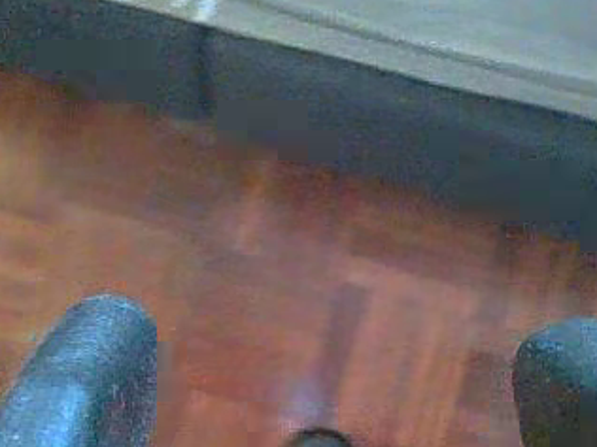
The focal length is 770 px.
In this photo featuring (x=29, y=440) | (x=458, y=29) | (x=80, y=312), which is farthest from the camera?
(x=458, y=29)

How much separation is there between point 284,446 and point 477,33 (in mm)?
407

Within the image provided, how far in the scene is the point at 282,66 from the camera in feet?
1.557

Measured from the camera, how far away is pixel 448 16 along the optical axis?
38.4cm

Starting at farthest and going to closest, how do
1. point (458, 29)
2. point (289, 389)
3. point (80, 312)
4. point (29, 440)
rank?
point (289, 389) → point (458, 29) → point (80, 312) → point (29, 440)

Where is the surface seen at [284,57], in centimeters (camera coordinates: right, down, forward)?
(-0.9, -9.7, 46.2)

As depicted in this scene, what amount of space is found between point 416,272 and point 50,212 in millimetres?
331

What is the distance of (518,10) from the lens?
36.8 cm

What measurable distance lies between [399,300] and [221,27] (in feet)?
1.043

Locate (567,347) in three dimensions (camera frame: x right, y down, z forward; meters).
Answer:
(0.033, 0.015, 0.093)

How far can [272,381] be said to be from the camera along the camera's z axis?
0.662m

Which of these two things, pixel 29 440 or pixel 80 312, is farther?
pixel 80 312

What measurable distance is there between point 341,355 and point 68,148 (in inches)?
12.02

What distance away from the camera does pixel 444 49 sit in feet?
1.343

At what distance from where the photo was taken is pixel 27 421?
66 mm

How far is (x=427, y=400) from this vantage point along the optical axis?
0.663 meters

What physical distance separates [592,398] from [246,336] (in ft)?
1.957

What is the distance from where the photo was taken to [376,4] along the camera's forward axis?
391 millimetres

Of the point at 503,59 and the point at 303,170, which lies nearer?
the point at 503,59

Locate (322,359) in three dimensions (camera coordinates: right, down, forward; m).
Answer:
(0.020, 0.121, 0.665)

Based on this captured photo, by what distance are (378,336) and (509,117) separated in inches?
10.71

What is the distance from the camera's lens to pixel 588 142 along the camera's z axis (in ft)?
1.505

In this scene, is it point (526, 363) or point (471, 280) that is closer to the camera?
point (526, 363)
